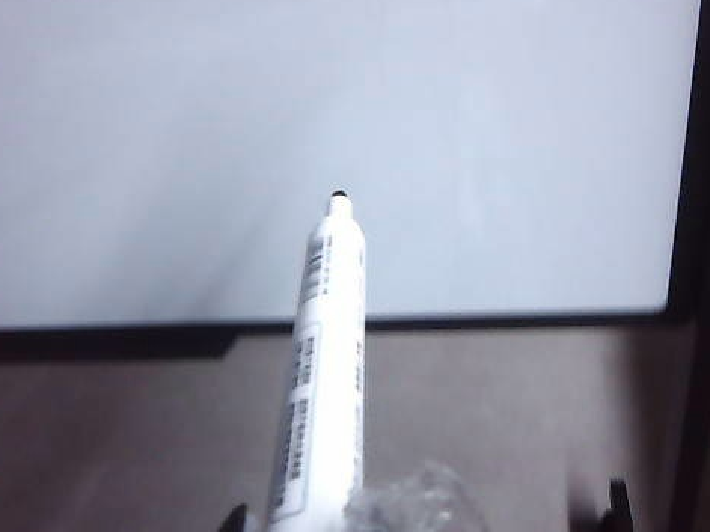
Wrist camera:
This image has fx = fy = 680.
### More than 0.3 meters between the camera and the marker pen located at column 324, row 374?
Nope

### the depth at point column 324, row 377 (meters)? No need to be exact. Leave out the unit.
0.12

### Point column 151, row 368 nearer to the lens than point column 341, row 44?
Nope

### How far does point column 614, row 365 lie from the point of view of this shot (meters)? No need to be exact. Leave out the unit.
1.35

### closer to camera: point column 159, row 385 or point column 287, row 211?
point column 287, row 211

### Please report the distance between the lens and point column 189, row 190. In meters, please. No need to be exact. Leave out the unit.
0.45

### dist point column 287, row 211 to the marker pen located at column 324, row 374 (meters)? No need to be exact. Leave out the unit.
0.34

